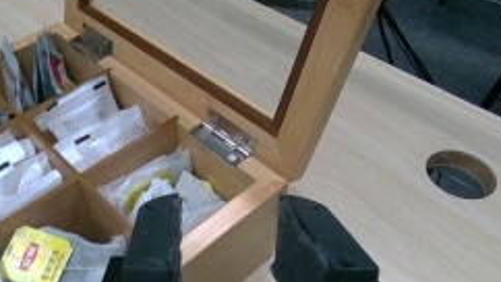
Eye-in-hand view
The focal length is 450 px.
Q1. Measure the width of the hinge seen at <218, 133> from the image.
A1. 1.9 centimeters.

